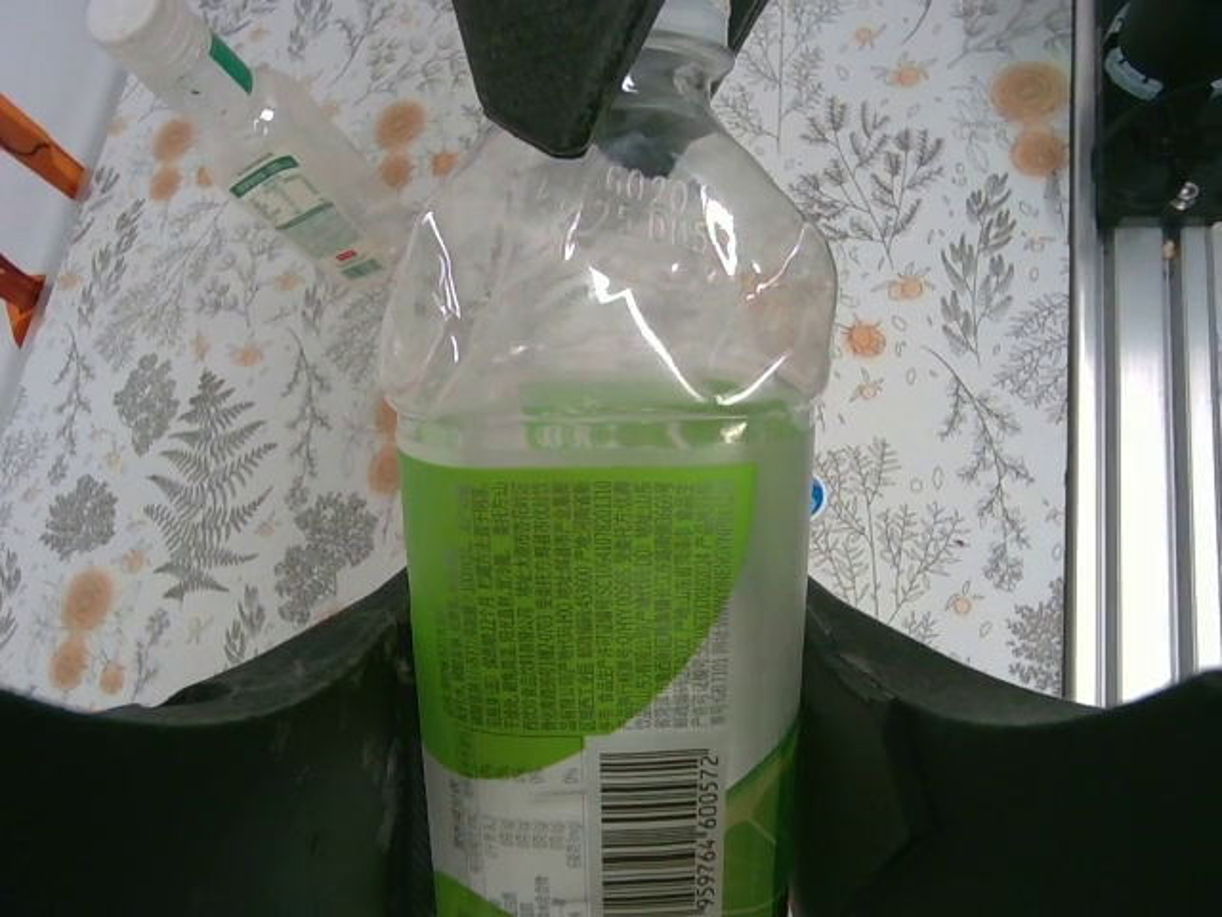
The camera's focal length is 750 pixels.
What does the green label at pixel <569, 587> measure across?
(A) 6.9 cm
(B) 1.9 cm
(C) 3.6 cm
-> C
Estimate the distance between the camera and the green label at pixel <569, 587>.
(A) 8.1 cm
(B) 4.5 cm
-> A
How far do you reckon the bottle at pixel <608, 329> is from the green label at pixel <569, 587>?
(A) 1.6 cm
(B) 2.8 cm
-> B
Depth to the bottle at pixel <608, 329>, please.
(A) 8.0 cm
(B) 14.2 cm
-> A
